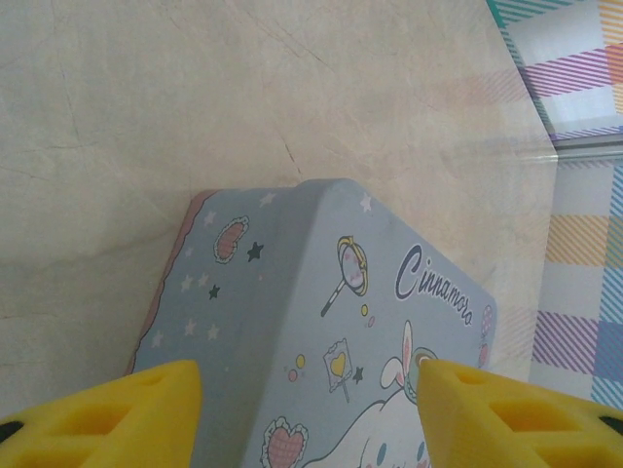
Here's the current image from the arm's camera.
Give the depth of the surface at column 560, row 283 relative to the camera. approximately 26.1 in
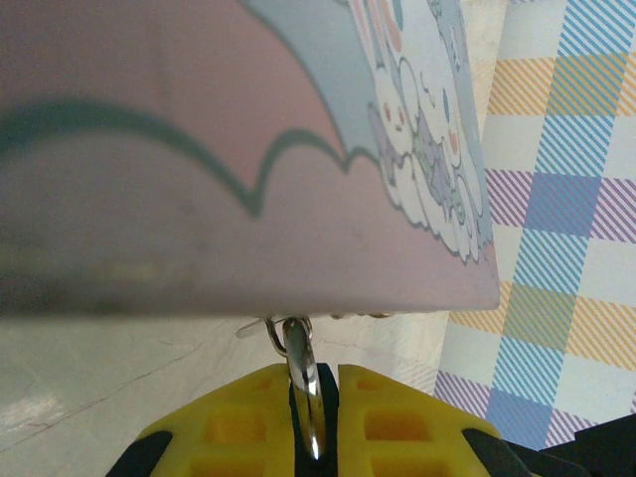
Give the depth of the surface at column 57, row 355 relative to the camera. approximately 4.7 in
